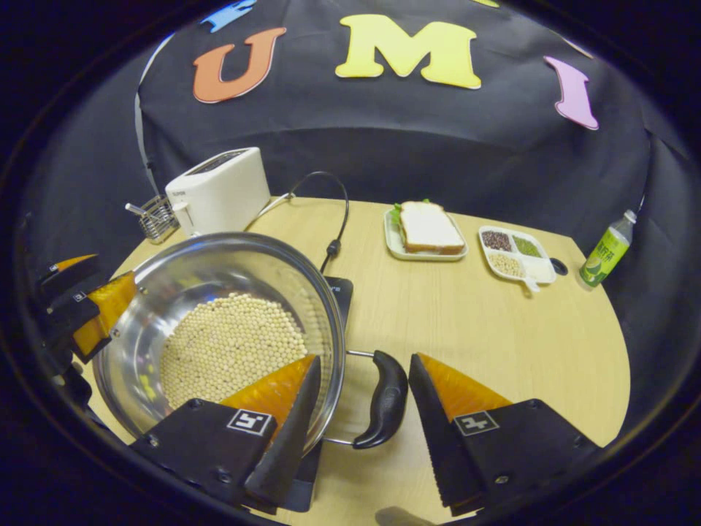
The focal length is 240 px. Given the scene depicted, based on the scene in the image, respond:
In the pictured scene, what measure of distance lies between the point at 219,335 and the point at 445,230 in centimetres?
39.2

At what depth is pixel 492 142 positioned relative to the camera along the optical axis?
1.469ft

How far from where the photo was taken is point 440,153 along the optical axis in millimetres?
512

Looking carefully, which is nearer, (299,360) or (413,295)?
(299,360)

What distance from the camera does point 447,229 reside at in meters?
0.40

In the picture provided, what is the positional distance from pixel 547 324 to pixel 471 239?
0.24 m

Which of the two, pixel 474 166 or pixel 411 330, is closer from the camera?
pixel 411 330

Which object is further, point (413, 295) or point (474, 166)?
point (474, 166)

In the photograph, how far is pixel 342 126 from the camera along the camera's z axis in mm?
504

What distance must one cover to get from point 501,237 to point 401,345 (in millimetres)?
342

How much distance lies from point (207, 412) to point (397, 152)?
637 millimetres

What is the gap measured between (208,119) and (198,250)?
1.896 ft

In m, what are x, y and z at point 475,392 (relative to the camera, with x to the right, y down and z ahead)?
(0.060, 0.072, 0.086)

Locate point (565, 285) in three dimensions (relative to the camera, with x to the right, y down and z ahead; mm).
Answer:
(427, 47, 318)

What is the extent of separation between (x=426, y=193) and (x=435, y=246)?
309mm

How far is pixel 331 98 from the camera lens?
0.45m

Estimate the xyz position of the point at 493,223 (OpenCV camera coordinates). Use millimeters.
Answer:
(334, -107, 469)

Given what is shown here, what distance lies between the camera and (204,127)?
1.595ft

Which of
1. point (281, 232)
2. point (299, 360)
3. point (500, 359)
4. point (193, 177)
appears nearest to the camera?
point (299, 360)

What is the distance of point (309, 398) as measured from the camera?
0.10m

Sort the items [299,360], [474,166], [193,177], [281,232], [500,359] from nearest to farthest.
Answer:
[299,360], [500,359], [193,177], [281,232], [474,166]

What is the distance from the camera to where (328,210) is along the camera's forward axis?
51.3cm

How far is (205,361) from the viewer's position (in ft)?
0.63
